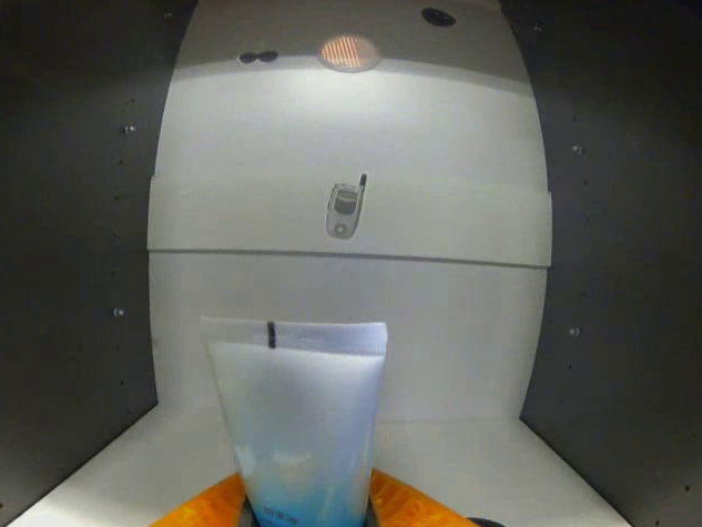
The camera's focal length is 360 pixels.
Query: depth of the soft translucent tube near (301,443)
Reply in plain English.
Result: From the viewpoint of this photo, the soft translucent tube near (301,443) is 7.6 cm away.
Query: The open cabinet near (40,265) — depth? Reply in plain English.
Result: The range from the camera to the open cabinet near (40,265) is 14.5 cm.
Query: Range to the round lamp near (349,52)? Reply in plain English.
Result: The round lamp near (349,52) sits 28.0 cm from the camera.
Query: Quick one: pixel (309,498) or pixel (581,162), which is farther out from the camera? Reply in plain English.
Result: Depth comparison of pixel (581,162) and pixel (309,498): the farther is pixel (581,162).
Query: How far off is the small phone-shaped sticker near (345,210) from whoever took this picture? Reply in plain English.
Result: As far as I can tell, the small phone-shaped sticker near (345,210) is 27.0 cm from the camera.
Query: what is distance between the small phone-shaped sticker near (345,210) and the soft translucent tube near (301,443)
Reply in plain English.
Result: As the crow flies, the small phone-shaped sticker near (345,210) to the soft translucent tube near (301,443) is 21.6 cm.
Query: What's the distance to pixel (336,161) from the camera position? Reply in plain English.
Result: Looking through the camera, pixel (336,161) is about 27.2 cm away.
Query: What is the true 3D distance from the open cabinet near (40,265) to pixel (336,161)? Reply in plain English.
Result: The distance of the open cabinet near (40,265) from pixel (336,161) is about 21.9 cm.
